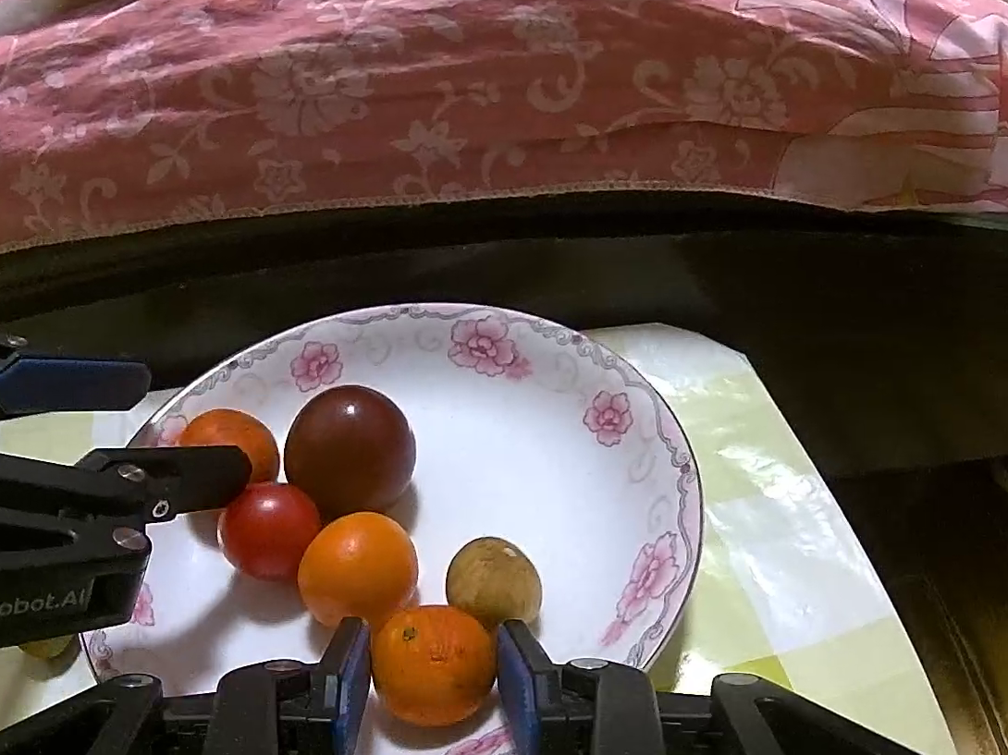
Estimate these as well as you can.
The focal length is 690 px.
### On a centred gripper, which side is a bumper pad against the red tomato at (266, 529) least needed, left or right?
right

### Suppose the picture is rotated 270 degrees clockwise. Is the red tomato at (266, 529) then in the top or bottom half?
bottom

